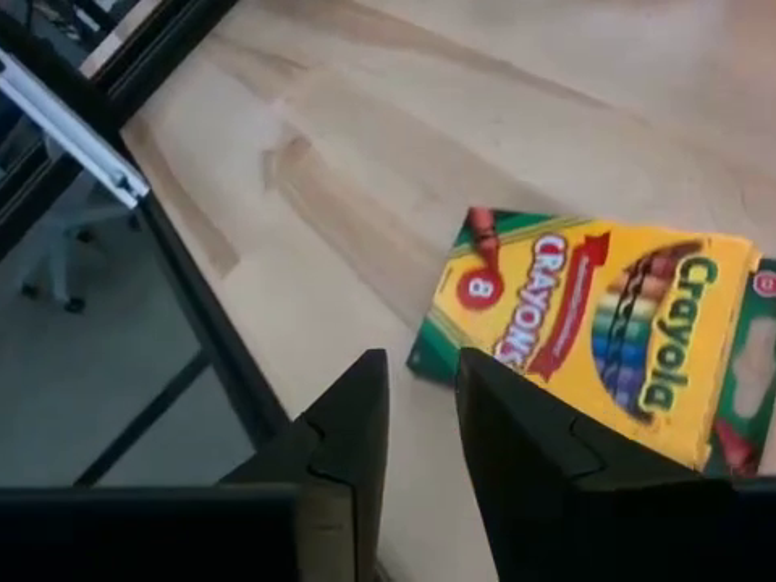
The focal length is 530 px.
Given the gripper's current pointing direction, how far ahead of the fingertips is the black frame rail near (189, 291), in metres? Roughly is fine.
0.18
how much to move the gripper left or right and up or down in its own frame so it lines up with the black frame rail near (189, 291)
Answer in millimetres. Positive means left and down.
[+118, +50]
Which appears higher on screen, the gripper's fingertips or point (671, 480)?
the gripper's fingertips
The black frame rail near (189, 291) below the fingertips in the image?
no
